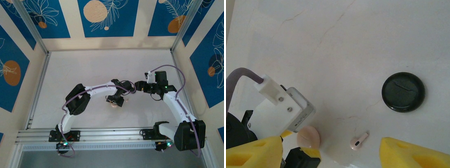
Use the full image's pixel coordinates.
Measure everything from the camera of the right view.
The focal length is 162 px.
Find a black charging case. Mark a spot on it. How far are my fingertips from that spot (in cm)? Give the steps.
Where the fingertips would meet: at (331, 143), depth ≈ 9.4 cm
Black charging case: at (403, 92), depth ≈ 18.8 cm
Ahead = object depth − fingertip depth = 18.8 − 9.4 = 9.4 cm
Right of the fingertips ≈ 8.6 cm
Down from the fingertips ≈ -2.7 cm
Straight-line distance = √(ahead² + right² + down²) = √(9.4² + 8.6² + (-2.7)²) = 13.0 cm
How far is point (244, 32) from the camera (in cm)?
56.1
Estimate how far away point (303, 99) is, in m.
0.19
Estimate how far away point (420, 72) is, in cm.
19.6
